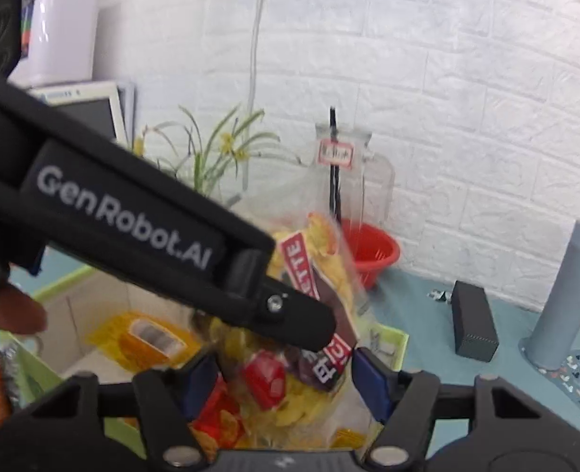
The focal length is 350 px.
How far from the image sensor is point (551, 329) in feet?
1.086

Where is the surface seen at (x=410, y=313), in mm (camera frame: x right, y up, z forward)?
(161, -100, 442)

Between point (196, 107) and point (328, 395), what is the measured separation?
24.66 inches

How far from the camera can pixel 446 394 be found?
3.23 inches

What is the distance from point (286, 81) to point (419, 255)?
357mm

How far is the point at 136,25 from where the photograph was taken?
0.630 meters

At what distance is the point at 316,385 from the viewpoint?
0.412 feet

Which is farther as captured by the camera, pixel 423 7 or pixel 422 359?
pixel 423 7

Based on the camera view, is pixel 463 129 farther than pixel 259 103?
No

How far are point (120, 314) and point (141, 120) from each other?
535mm

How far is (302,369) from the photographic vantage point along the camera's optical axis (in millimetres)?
128

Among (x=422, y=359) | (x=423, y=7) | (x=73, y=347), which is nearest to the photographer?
(x=73, y=347)

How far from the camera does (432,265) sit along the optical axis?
53.8 cm

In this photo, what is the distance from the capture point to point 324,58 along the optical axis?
0.512 m

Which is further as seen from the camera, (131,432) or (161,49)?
(161,49)

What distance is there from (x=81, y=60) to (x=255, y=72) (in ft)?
1.271

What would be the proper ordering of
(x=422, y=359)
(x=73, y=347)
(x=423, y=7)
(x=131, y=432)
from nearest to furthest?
1. (x=131, y=432)
2. (x=73, y=347)
3. (x=422, y=359)
4. (x=423, y=7)

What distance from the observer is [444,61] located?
439 mm

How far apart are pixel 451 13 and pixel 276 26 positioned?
286mm

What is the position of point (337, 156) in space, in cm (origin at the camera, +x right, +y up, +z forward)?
(6.1, 10.3, 44.7)

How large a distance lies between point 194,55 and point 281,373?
2.117 ft

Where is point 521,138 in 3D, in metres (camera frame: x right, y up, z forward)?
(0.337, 0.151, 0.423)

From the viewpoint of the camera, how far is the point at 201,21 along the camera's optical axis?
572 millimetres
